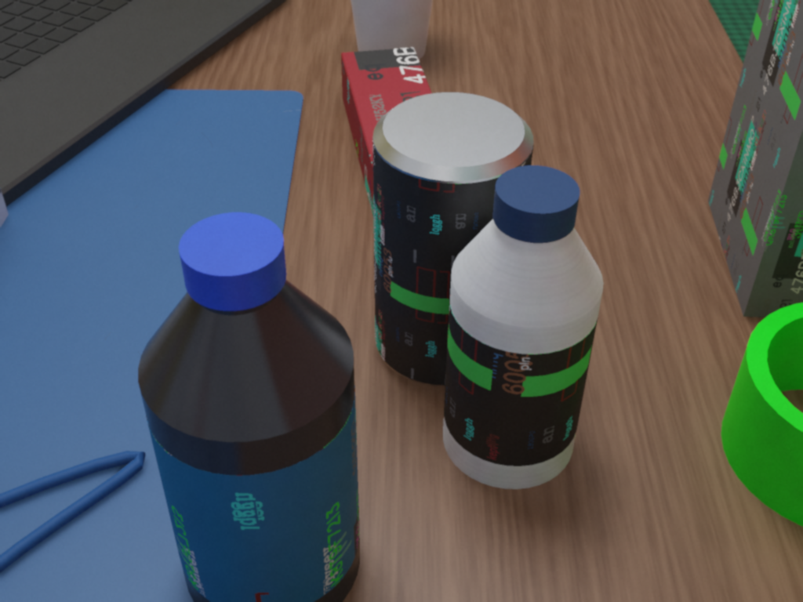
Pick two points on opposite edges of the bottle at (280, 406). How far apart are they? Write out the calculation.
Physical span ≈ 6.6 cm
Edges: (145, 411), (355, 404)
Apparent span = √((355 − 145)² + (411 − 404)²) = 210 px
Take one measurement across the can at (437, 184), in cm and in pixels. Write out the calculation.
Physical span ≈ 12.5 cm
Edges: (376, 343), (473, 94)
Apparent span = √((473 − 376)² + (343 − 94)²) = 267 px
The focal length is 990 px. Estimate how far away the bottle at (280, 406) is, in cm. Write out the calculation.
Depth = focal length × physical span / apparent span = 990 × 6.6 / 210 = 31.1 cm
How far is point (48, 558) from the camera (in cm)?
38.7
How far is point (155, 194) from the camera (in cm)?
57.4
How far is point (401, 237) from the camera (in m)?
0.409
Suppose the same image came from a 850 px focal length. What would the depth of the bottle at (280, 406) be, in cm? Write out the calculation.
Depth = focal length × physical span / apparent span = 850 × 6.6 / 210 = 26.7 cm
